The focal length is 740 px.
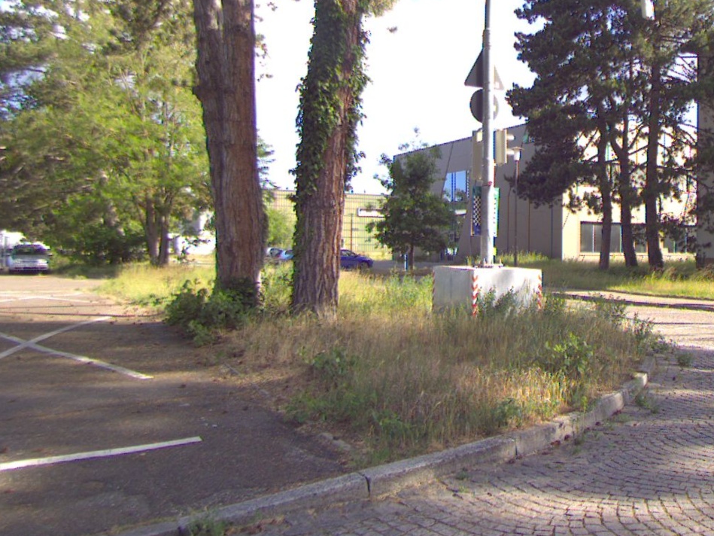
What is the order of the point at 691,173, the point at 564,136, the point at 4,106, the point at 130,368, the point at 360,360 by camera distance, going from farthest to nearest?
the point at 4,106 → the point at 564,136 → the point at 691,173 → the point at 130,368 → the point at 360,360

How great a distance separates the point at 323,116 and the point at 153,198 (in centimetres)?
3208

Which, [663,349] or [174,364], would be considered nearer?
[174,364]

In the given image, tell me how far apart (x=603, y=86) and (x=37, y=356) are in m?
26.6

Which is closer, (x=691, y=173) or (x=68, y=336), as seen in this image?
(x=68, y=336)

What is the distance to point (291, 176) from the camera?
11.4m

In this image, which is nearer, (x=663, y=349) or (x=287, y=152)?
(x=663, y=349)

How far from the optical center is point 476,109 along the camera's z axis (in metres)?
13.0

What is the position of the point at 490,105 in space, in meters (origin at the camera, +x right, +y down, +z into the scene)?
(2.39, -2.80, 12.98)

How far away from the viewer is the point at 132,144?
42965 mm

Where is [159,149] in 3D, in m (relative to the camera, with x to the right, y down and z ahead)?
(-10.05, -5.99, 41.04)

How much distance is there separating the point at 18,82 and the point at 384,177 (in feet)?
71.3

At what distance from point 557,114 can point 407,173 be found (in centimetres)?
1172

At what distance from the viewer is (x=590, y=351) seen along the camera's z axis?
28.1 ft

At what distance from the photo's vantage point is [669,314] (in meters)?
15.0

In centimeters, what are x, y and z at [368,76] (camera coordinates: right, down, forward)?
(18, -278, 1125)

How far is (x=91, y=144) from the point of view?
39649mm

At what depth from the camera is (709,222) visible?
1159 inches

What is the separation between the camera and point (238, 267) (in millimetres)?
11769

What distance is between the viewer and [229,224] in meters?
11.6

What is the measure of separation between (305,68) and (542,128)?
81.4 feet

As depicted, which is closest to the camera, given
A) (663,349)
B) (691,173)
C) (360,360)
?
(360,360)

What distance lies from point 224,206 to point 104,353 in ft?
9.77
